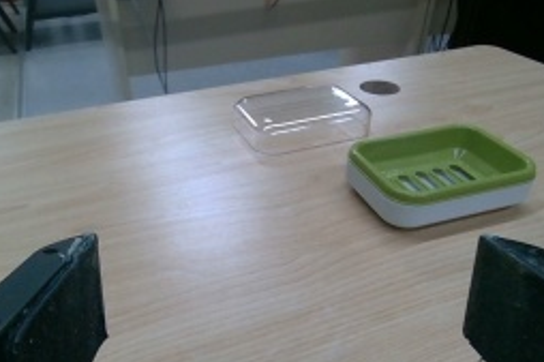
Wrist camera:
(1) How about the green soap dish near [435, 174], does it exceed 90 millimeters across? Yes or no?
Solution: yes
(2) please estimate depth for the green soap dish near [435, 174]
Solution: 398 millimeters
